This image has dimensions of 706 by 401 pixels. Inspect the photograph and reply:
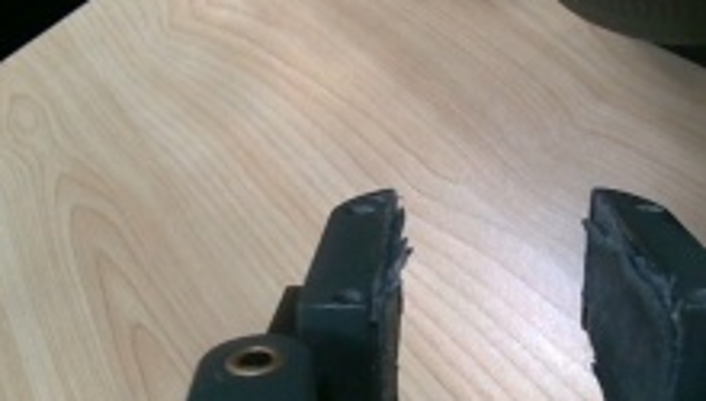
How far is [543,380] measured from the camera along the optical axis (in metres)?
0.206

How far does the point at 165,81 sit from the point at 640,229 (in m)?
0.333

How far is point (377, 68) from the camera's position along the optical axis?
323mm

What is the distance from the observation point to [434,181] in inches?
10.62

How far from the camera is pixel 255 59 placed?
36.4 centimetres

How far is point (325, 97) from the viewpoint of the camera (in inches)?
12.78

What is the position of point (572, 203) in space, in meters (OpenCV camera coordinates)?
(0.077, 0.001, 0.238)

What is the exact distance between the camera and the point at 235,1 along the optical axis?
0.404 metres

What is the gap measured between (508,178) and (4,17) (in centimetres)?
53.5

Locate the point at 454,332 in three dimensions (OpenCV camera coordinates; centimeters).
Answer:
(3.4, 4.4, 22.8)

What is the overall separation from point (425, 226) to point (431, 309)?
0.116 feet

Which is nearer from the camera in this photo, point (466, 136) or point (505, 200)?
point (505, 200)

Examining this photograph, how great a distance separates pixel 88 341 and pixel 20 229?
0.092 meters

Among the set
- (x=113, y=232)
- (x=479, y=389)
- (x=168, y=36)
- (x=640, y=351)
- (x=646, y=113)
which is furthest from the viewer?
(x=168, y=36)

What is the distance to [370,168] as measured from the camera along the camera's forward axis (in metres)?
0.287

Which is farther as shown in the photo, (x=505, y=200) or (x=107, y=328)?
(x=107, y=328)

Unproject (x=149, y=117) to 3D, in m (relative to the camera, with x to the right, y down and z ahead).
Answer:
(-0.102, -0.042, 0.369)

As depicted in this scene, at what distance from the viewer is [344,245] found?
3.42 inches

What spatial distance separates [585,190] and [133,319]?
0.601ft

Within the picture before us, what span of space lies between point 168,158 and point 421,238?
0.146 meters

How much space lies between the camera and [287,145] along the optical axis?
12.40 inches

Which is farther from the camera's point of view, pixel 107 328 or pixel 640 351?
pixel 107 328

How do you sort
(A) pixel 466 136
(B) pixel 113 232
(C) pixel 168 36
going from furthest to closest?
1. (C) pixel 168 36
2. (B) pixel 113 232
3. (A) pixel 466 136
